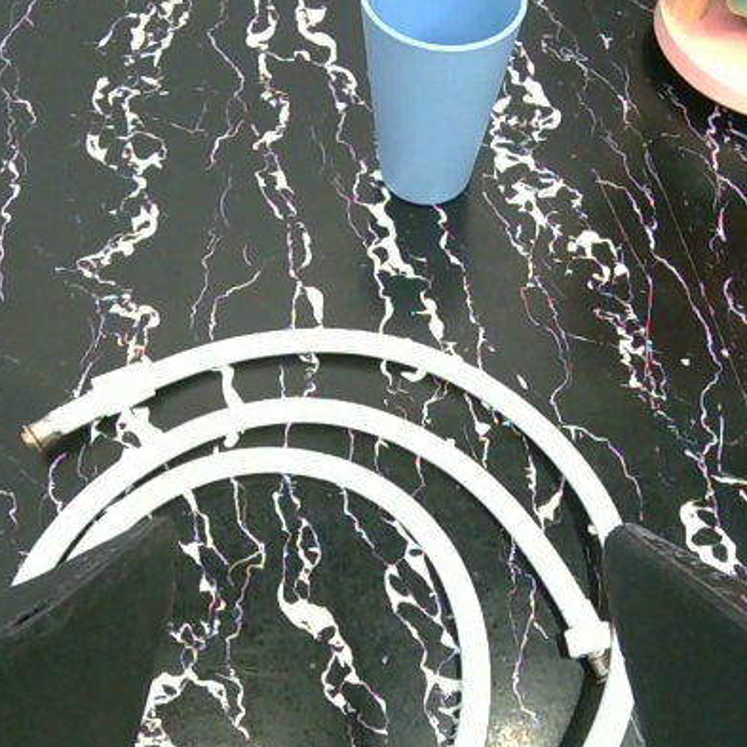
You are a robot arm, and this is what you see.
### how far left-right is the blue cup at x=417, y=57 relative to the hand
Right by 0.009m.

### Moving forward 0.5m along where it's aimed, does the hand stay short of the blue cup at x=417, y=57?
No.

